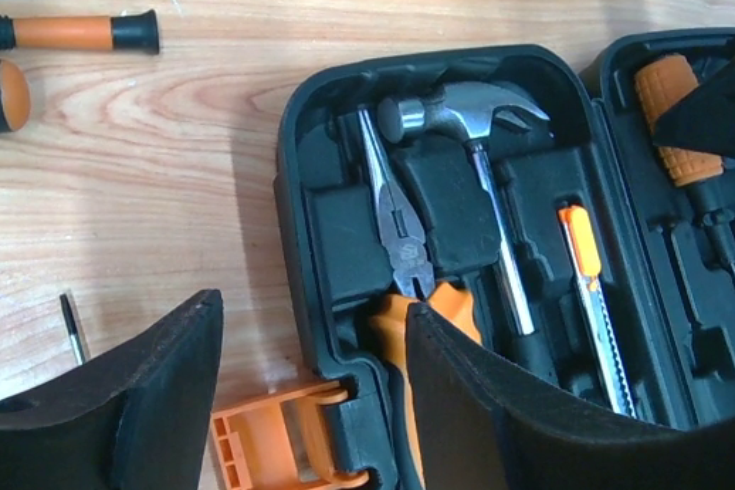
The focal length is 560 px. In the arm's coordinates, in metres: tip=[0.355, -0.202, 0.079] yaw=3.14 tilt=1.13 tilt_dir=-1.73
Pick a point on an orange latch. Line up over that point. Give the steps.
Orange latch: at (251, 436)
Where the gripper would land: (260, 327)
Gap right in the image ≈ -0.002 m
Gap up in the image ≈ -0.039 m
Image right, in the arm's axes = (cos(yaw), sin(yaw)) = (cos(3.14), sin(3.14)) = (-1.000, 0.002)
Image up, in the arm's axes = (-sin(yaw), cos(yaw)) = (-0.002, -1.000)
Move = gap right * image right + gap up * image up = -0.002 * (-1.000, 0.002) + (-0.039) * (-0.002, -1.000) = (0.002, 0.039) m
Target = tip + move = (0.355, -0.202) + (0.002, 0.039) = (0.357, -0.163) m
Length of the move = sqrt(0.002^2 + 0.039^2) = 0.039 m
Lined up already (within 0.02 m)? 0.039 >= 0.02, so no
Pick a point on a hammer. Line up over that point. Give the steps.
Hammer: at (463, 110)
Where the gripper would land: (260, 327)
Gap right in the image ≈ 0.073 m
Gap up in the image ≈ 0.088 m
Image right, in the arm's axes = (cos(yaw), sin(yaw)) = (cos(3.14), sin(3.14)) = (-1.000, 0.002)
Image up, in the arm's axes = (-sin(yaw), cos(yaw)) = (-0.002, -1.000)
Move = gap right * image right + gap up * image up = 0.073 * (-1.000, 0.002) + 0.088 * (-0.002, -1.000) = (-0.073, -0.088) m
Target = tip + move = (0.355, -0.202) + (-0.073, -0.088) = (0.282, -0.290) m
Length of the move = sqrt((-0.073)^2 + (-0.088)^2) = 0.114 m
Lined up already (within 0.02 m)? 0.114 >= 0.02, so no
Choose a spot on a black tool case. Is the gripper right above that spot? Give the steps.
Black tool case: at (535, 169)
Where the gripper would land: (260, 327)
Gap right in the image ≈ 0.108 m
Gap up in the image ≈ 0.067 m
Image right, in the arm's axes = (cos(yaw), sin(yaw)) = (cos(3.14), sin(3.14)) = (-1.000, 0.002)
Image up, in the arm's axes = (-sin(yaw), cos(yaw)) = (-0.002, -1.000)
Move = gap right * image right + gap up * image up = 0.108 * (-1.000, 0.002) + 0.067 * (-0.002, -1.000) = (-0.108, -0.067) m
Target = tip + move = (0.355, -0.202) + (-0.108, -0.067) = (0.247, -0.269) m
Length of the move = sqrt((-0.108)^2 + (-0.067)^2) = 0.127 m
Lined up (within 0.02 m)? 0.127 >= 0.02, so no
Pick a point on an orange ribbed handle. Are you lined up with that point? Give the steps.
Orange ribbed handle: at (664, 81)
Where the gripper would land: (260, 327)
Gap right in the image ≈ 0.187 m
Gap up in the image ≈ 0.122 m
Image right, in the arm's axes = (cos(yaw), sin(yaw)) = (cos(3.14), sin(3.14)) = (-1.000, 0.002)
Image up, in the arm's axes = (-sin(yaw), cos(yaw)) = (-0.002, -1.000)
Move = gap right * image right + gap up * image up = 0.187 * (-1.000, 0.002) + 0.122 * (-0.002, -1.000) = (-0.187, -0.122) m
Target = tip + move = (0.355, -0.202) + (-0.187, -0.122) = (0.168, -0.324) m
Length of the move = sqrt((-0.187)^2 + (-0.122)^2) = 0.223 m
Lined up (within 0.02 m)? 0.223 >= 0.02, so no
